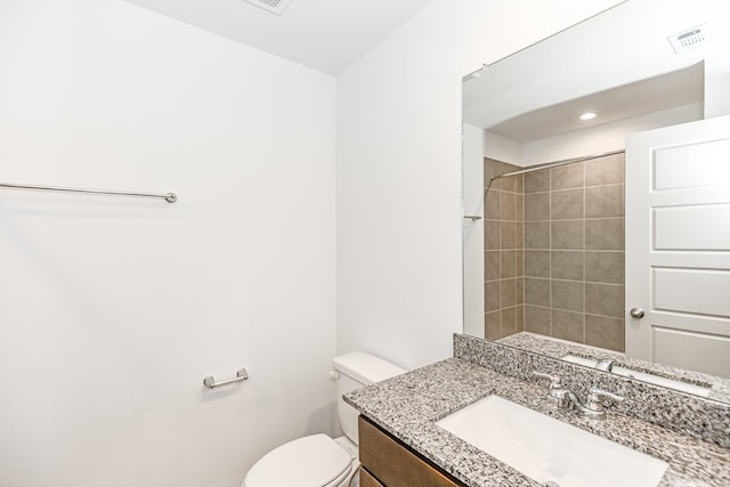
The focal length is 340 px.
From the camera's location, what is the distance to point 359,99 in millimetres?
1777

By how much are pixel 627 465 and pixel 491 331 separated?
518 mm

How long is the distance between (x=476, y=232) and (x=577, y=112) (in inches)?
19.0

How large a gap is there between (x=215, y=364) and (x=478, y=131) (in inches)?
59.3

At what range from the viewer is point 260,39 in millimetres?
1604

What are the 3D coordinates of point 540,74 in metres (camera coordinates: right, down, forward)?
(0.57, -0.55, 1.09)

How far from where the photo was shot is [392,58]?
1.56 metres

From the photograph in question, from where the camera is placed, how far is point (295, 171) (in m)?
1.81

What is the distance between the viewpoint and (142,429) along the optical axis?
4.56ft

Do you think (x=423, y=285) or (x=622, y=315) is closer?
(x=622, y=315)

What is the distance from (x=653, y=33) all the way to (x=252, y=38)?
5.01ft

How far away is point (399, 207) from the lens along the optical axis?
153 cm

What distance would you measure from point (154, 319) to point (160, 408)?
380 mm

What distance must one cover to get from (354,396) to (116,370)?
1025mm

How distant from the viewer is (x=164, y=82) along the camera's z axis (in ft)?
4.75

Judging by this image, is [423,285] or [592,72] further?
[423,285]

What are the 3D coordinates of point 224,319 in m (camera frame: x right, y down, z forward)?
(-0.66, 0.36, 1.58)

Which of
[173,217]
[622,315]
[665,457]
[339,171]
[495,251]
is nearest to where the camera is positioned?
[665,457]

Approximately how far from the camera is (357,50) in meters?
1.70

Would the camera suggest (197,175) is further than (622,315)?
Yes

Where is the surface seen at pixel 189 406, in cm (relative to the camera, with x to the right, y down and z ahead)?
(-78, 72, 149)

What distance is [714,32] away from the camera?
2.53 ft

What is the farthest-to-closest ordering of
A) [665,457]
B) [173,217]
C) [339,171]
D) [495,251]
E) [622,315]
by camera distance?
[339,171] → [173,217] → [495,251] → [622,315] → [665,457]
